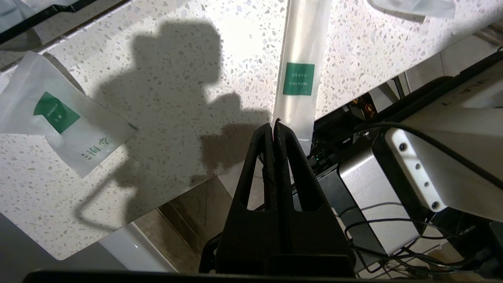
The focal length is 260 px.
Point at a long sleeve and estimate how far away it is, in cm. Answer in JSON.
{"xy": [301, 67], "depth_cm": 22.3}
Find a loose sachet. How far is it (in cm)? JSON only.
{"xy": [58, 118], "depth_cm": 19.5}
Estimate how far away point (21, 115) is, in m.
0.19
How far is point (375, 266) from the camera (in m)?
0.36
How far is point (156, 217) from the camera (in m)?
0.56
